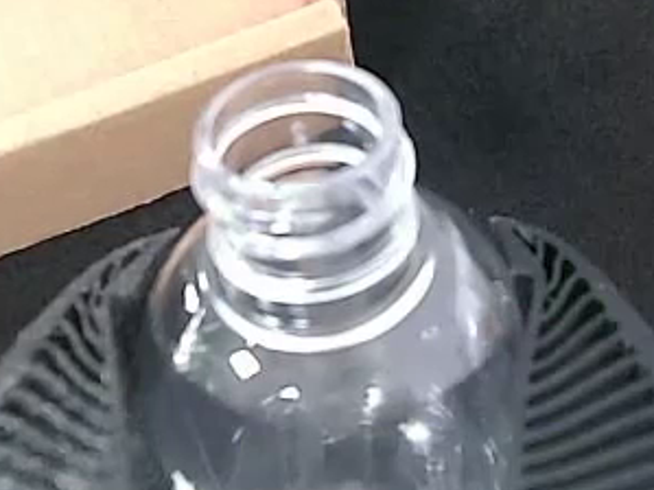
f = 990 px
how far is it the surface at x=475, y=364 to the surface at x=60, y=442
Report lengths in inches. I'd say 1.7 inches.
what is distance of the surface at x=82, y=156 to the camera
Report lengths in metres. Approximately 0.196 metres.
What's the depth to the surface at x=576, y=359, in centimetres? Looks like 10.3 centimetres.
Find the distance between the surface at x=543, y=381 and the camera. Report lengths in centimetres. It's 10.1 centimetres away.
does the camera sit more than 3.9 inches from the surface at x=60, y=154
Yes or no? Yes.
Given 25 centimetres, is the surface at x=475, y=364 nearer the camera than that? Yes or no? Yes.
